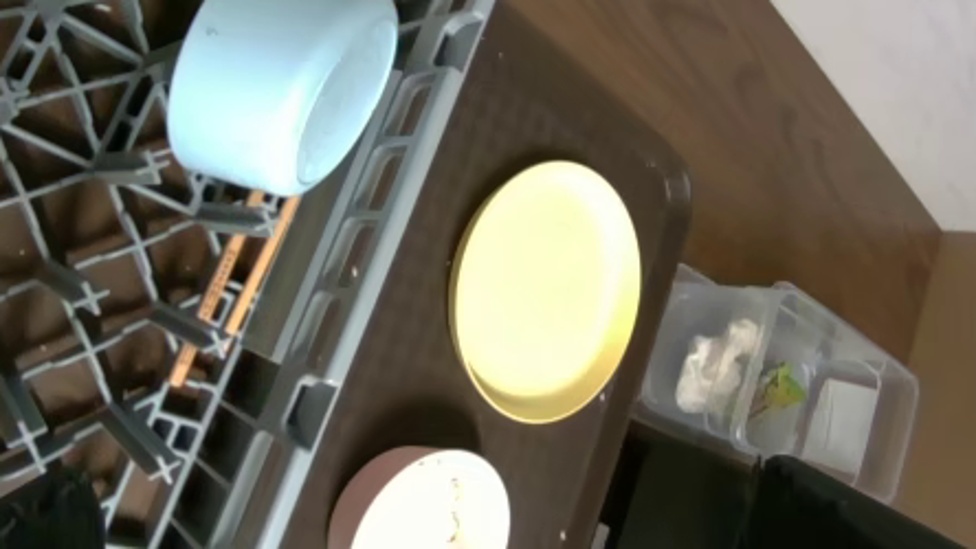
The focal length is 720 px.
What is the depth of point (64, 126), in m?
0.327
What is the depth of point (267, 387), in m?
0.359
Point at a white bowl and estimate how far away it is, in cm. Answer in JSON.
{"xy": [282, 71], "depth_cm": 26.7}
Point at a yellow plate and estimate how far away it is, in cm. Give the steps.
Pixel: (546, 277)
Edges: (544, 163), (544, 422)
Apparent span = 422 - 163 = 259 px
Actual span ≈ 18.5 cm
Distance = focal length * actual span / apparent span = 720 * 18.5 / 259 = 51.4 cm
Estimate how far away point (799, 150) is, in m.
0.735
